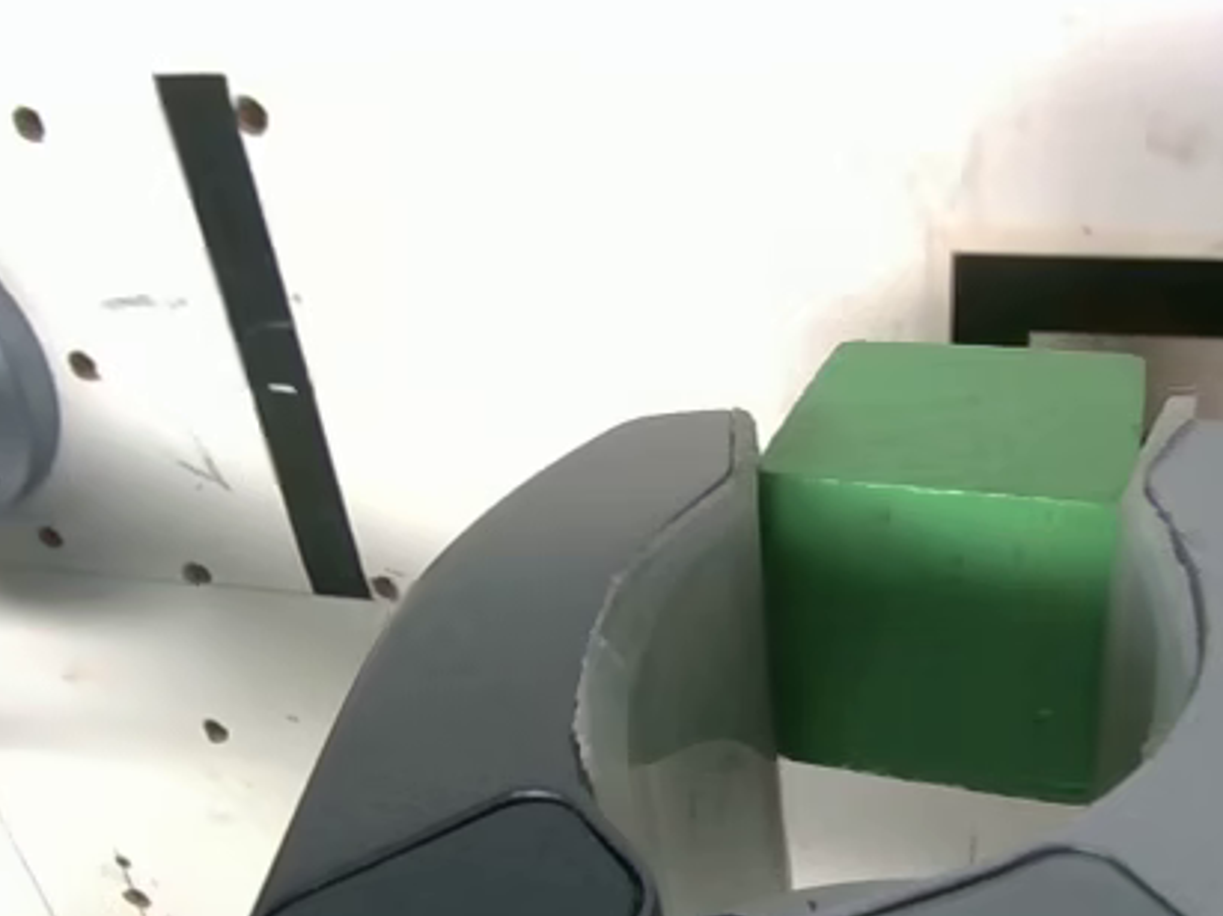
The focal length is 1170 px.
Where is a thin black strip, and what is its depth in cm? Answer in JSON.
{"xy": [197, 108], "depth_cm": 27.9}
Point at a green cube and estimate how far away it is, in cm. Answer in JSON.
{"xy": [894, 530], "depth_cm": 11.4}
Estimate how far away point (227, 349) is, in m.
0.313
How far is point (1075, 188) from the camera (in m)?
0.245
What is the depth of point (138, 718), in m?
0.402
